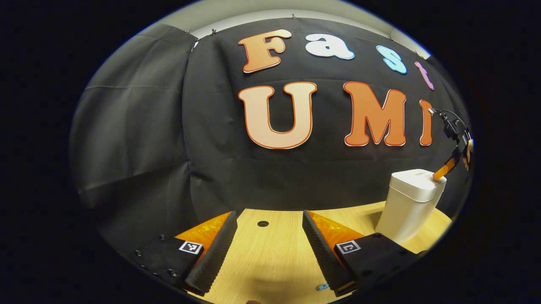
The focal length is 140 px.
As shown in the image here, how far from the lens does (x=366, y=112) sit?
43.6 cm

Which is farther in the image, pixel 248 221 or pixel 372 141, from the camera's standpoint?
pixel 248 221

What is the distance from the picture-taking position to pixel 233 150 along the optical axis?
0.640m

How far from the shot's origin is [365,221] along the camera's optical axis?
0.435 meters

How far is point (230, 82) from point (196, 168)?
516mm

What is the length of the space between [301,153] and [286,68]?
0.440m

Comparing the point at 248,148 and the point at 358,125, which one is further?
the point at 248,148

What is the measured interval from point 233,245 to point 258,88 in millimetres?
753

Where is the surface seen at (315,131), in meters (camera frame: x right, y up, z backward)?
(0.185, 0.106, -0.526)

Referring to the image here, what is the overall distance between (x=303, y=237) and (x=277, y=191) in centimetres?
27.3

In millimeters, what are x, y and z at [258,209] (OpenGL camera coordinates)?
(-65, -342, -679)

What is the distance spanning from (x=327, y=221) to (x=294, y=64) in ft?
2.113

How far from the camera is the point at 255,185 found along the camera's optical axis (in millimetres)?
639

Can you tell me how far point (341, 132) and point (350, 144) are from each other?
6.8 cm

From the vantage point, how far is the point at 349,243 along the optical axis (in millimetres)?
62

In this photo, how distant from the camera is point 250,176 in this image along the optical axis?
63.3 cm

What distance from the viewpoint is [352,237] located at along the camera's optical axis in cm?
7.3

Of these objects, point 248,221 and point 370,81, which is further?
point 248,221

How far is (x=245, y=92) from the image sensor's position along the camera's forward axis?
55.5 cm

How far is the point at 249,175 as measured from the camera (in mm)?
633

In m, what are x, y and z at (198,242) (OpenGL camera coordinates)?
(-0.056, -0.078, -0.072)
